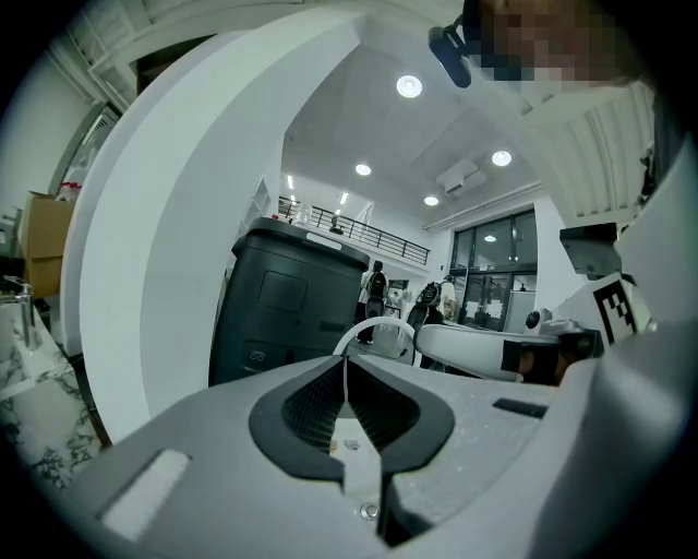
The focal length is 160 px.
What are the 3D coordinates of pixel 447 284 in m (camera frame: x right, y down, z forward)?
(1.500, 0.119, 2.296)

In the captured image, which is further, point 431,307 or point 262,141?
point 431,307

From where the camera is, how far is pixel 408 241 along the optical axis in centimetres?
705.1

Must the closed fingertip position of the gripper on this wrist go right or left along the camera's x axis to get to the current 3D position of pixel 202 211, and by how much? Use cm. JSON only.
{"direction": "left", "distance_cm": 25.5}

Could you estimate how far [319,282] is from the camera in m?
0.612

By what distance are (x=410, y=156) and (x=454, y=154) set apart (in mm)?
1402

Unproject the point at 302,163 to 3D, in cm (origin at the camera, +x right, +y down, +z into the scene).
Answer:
(-166.0, -403.2, 506.1)

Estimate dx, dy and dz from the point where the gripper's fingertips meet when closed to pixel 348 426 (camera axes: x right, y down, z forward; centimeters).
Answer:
(-1.1, 36.3, 25.5)

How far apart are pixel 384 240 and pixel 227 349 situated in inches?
273.38

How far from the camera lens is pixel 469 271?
17.997ft

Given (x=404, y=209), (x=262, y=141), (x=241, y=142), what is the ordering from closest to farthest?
1. (x=241, y=142)
2. (x=262, y=141)
3. (x=404, y=209)

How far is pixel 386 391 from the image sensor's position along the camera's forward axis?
0.233 ft

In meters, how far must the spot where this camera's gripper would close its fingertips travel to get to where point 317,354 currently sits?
0.580

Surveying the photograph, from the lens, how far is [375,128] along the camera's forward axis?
3878mm

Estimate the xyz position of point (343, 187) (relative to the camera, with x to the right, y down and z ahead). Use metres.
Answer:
(-0.249, -3.463, 5.912)

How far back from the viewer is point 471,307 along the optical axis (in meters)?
5.010

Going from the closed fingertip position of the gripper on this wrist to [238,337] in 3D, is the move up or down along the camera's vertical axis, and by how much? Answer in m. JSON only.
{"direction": "down", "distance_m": 0.161}

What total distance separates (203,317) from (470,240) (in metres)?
7.841

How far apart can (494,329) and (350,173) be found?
23.489 ft

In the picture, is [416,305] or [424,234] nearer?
[416,305]

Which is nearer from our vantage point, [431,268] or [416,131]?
[416,131]

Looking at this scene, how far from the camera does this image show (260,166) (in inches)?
13.56

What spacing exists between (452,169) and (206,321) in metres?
6.589

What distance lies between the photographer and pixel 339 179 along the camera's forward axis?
5.701 metres

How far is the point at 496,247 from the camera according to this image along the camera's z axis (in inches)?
183.16

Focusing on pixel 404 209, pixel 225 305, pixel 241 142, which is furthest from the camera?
pixel 404 209

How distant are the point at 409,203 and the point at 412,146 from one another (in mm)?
2514
